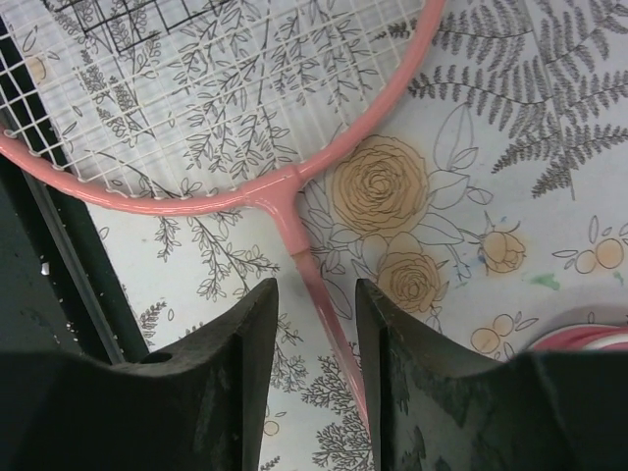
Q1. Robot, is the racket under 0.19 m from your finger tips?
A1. yep

